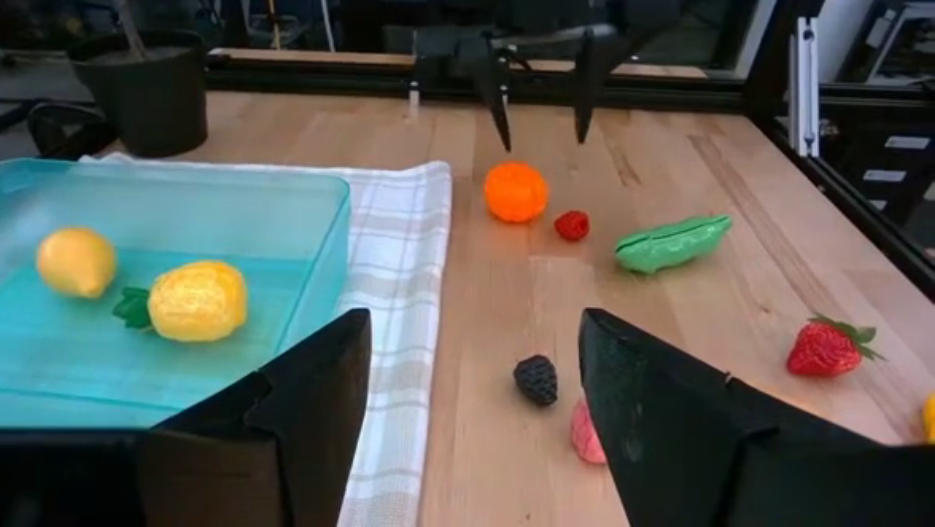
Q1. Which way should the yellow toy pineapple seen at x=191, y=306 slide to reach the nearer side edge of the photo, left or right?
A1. left

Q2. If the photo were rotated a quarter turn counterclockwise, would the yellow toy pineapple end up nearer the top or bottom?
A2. bottom

